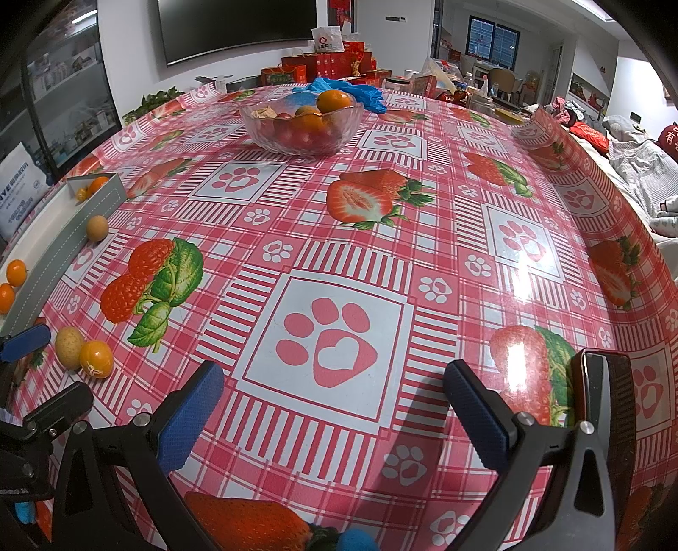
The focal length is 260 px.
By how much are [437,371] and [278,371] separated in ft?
0.246

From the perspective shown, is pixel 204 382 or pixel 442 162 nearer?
pixel 204 382

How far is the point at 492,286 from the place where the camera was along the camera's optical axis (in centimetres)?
14.2

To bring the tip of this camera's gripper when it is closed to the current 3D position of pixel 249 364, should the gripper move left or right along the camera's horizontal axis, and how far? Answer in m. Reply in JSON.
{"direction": "left", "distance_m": 0.041}

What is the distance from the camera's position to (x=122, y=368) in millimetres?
110

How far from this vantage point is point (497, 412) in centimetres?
6.5

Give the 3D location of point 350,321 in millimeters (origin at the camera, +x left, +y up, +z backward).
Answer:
(-9, -16, -129)

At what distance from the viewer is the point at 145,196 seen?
21.5cm

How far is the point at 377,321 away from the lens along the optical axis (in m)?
0.129

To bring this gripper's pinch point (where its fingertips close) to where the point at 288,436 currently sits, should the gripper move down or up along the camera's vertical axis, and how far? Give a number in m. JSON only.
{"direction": "down", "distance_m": 0.025}

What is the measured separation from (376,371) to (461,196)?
172 mm

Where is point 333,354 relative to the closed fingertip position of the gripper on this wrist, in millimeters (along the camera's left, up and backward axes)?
(1, 6, 10)

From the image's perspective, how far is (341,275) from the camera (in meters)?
0.145

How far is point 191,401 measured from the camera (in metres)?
0.079

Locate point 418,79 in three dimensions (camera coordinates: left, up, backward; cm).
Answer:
(-32.9, 80.8, -71.7)

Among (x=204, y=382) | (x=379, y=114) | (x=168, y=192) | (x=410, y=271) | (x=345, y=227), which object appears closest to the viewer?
(x=204, y=382)

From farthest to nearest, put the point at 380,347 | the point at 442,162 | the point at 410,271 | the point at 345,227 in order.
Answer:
1. the point at 442,162
2. the point at 345,227
3. the point at 410,271
4. the point at 380,347

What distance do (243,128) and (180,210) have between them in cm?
19.5

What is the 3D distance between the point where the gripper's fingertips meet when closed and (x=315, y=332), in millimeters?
18

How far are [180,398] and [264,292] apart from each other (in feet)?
0.252

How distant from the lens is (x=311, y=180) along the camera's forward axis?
20.8 centimetres

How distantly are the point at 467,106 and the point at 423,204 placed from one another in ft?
3.298

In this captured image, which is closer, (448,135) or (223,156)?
(223,156)

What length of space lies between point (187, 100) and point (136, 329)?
61.5 centimetres

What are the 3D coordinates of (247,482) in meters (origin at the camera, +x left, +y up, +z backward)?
(0.036, -0.081, -0.083)

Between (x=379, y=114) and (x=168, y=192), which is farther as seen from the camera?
(x=379, y=114)

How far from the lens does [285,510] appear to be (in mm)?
76
